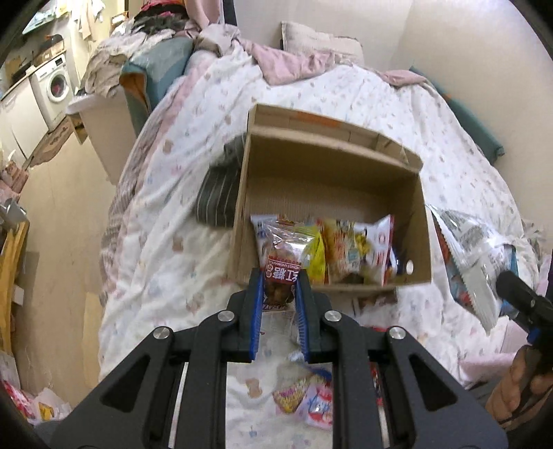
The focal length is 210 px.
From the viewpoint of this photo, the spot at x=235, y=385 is 20.7 centimeters away.
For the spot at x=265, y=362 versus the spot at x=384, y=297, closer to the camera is the spot at x=265, y=362.
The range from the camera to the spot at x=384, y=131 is 57.2 centimeters.
